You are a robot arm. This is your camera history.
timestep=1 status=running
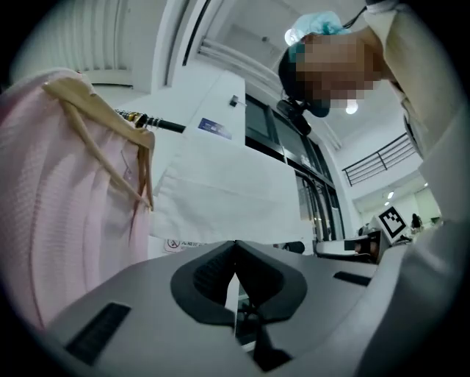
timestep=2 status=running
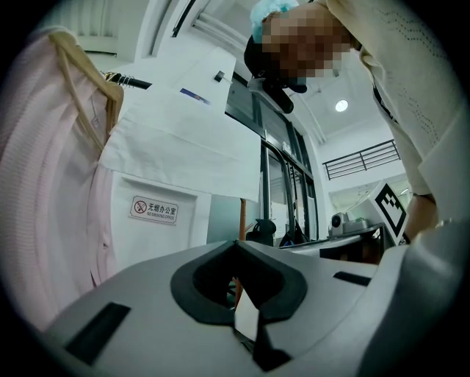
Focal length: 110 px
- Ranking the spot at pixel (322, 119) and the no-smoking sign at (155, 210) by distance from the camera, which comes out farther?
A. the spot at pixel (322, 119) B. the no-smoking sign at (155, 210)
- A
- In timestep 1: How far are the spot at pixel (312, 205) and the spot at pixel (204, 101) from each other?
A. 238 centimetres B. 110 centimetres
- A
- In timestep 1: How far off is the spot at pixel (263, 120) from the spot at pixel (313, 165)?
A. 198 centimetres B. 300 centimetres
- A
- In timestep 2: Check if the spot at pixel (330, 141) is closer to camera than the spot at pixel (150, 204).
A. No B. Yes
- A
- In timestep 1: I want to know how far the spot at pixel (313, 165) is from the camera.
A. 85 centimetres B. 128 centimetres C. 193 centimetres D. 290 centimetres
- D
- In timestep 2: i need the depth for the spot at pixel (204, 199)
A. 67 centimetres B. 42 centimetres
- A
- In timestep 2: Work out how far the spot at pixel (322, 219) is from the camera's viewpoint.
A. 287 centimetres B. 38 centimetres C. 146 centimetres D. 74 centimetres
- A
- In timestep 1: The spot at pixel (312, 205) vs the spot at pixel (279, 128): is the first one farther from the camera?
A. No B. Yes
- A
